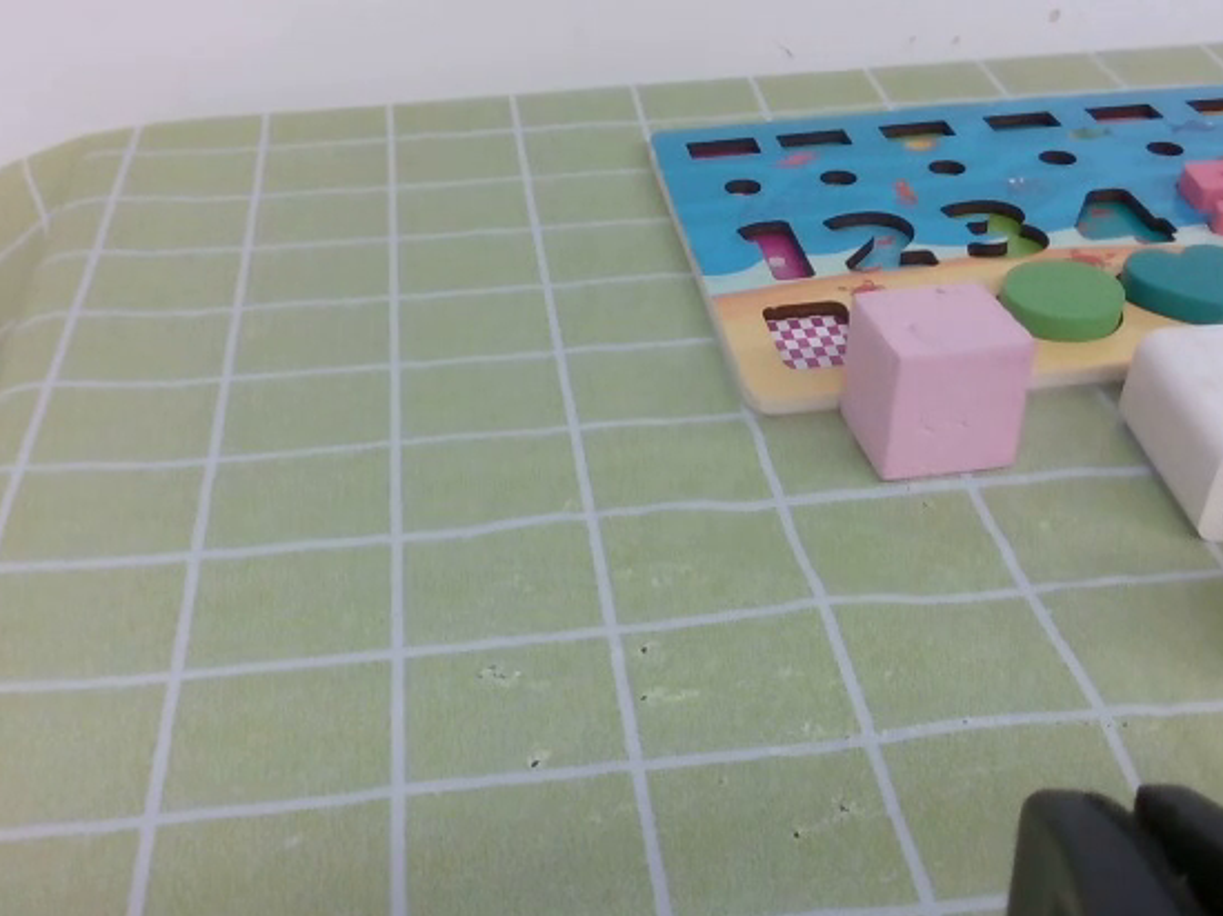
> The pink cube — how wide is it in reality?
Around 0.047 m.
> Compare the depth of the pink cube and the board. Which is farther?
The board.
